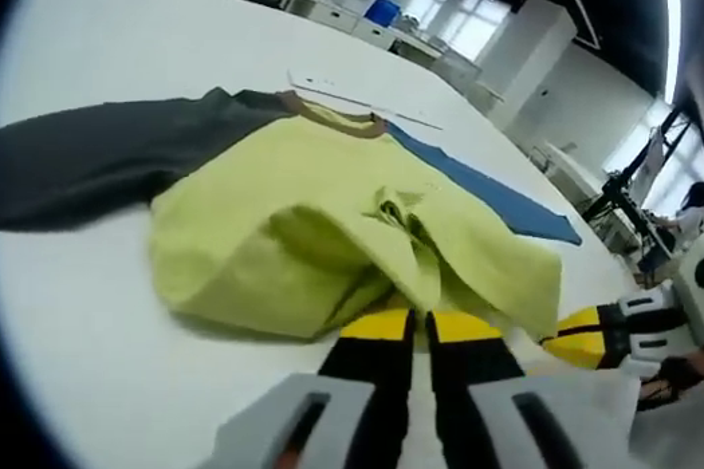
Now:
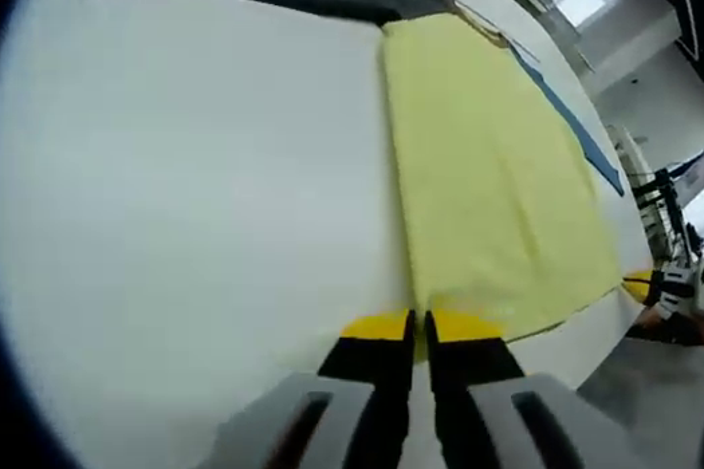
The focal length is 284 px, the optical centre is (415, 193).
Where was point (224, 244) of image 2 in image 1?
out of view
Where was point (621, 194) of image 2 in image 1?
[578, 244]
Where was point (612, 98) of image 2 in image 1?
[527, 118]
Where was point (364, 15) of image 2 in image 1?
[129, 195]
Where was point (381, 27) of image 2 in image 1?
[154, 210]
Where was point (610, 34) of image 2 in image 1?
[509, 56]
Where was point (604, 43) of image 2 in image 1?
[504, 68]
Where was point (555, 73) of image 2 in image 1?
[460, 132]
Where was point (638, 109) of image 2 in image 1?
[556, 117]
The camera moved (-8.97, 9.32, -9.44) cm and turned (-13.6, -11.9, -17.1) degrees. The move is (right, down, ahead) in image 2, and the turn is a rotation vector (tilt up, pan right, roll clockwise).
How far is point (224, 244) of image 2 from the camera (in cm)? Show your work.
Match in image 1: out of view, so can't triangulate
Depth by eye ≈ 9.5 cm
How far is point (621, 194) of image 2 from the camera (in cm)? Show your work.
Match in image 1: (578, 244)
Lens distortion: too large to triangulate
Depth by eye ≈ 53.9 cm
